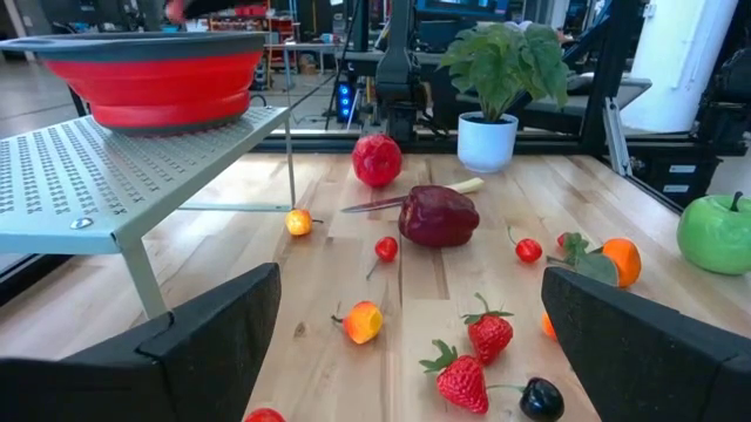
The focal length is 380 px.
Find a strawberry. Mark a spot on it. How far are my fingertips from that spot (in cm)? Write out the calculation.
Where the fingertips would meet: at (414, 280), depth ≈ 11.0 cm
Strawberry: at (460, 381), depth ≈ 23.8 cm
Forward = object depth - fingertip depth = 23.8 - 11.0 = 12.8 cm
Right of the fingertips ≈ 4.1 cm
Down from the fingertips ≈ 8.6 cm
Distance = √(forward² + right² + down²) = √(12.8² + 4.1² + 8.6²) = 16.0 cm
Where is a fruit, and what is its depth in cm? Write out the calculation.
Location: (716, 222)
Opposite edges: (714, 196), (714, 271)
Size in pixels = 271 - 196 = 75 px
Real size ≈ 7.7 cm
Distance = focal length · real size / size in pixels = 380 · 7.7 / 75 = 39.0 cm
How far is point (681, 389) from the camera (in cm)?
6.4
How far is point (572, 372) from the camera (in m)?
0.278
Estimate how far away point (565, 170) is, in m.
0.653
